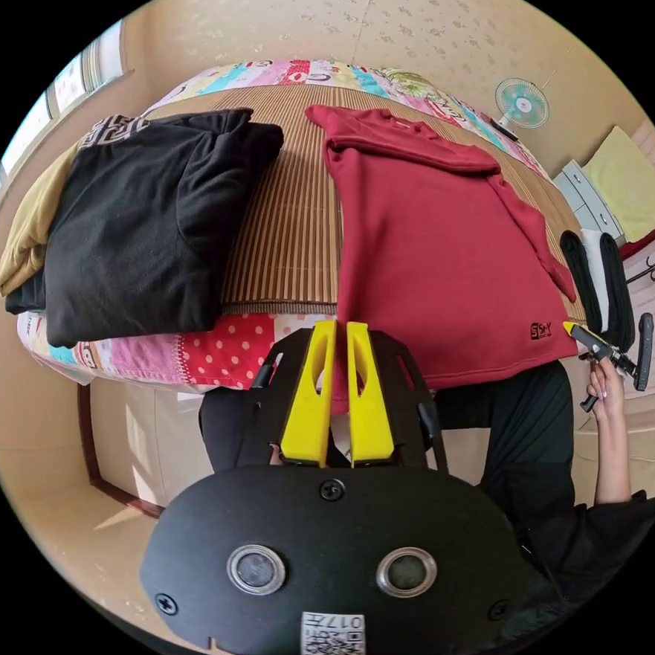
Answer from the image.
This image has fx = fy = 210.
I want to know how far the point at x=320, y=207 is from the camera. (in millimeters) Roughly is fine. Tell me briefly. The camera is 256 mm from the point at x=320, y=207.
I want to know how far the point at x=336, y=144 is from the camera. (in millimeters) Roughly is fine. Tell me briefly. The camera is 276 mm from the point at x=336, y=144.
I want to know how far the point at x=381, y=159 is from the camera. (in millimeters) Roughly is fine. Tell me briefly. The camera is 296 mm from the point at x=381, y=159.
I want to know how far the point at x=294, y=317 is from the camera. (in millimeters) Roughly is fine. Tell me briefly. The camera is 216 mm from the point at x=294, y=317.
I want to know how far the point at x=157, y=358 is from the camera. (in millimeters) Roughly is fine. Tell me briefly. The camera is 206 mm from the point at x=157, y=358.
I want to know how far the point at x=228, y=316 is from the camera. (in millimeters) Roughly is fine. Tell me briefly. The camera is 209 mm from the point at x=228, y=316.
